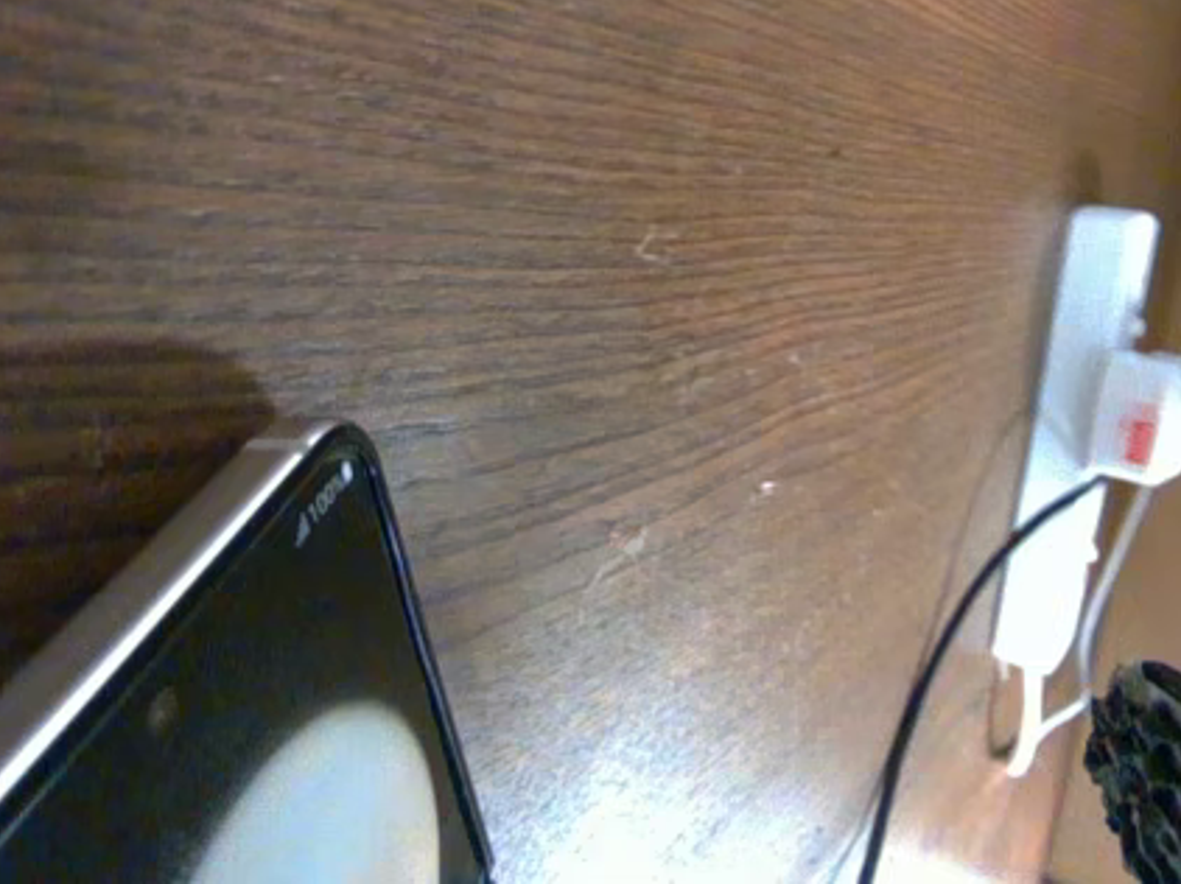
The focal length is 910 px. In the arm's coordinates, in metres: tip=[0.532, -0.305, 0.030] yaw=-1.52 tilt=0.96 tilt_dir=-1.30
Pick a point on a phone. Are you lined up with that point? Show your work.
Phone: pixel (219, 739)
Where the gripper would land if it went straight down: (420, 582)
Error right in the picture ≈ -0.033 m
Error up in the picture ≈ 0.002 m
Picture right, in the arm's axes = (cos(yaw), sin(yaw)) = (cos(-1.52), sin(-1.52)) = (0.051, -0.999)
Picture up, in the arm's axes = (-sin(yaw), cos(yaw)) = (0.999, 0.051)
Move = error right * picture right + error up * picture up = -0.033 * (0.051, -0.999) + 0.002 * (0.999, 0.051) = (0.000, 0.033) m
New position = tip + move = (0.532, -0.305) + (0.000, 0.033) = (0.532, -0.272) m
Length of the move = sqrt(0.000^2 + 0.033^2) = 0.033 m
Lined up (within 0.02 m)? 0.033 >= 0.02, so no
